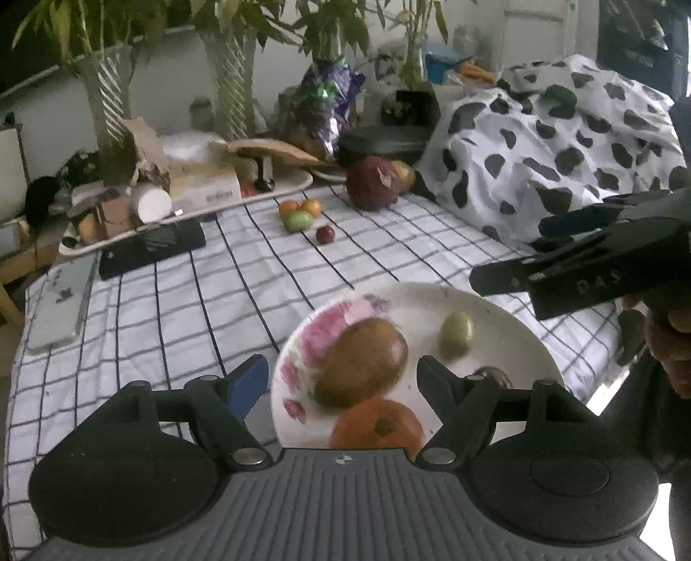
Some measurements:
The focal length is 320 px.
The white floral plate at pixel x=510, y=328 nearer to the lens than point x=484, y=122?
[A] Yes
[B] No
A
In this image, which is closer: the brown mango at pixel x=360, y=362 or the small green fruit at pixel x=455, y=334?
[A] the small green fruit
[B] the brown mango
B
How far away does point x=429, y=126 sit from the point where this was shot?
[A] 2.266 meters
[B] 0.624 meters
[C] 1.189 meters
B
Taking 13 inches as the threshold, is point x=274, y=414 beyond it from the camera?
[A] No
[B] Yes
A
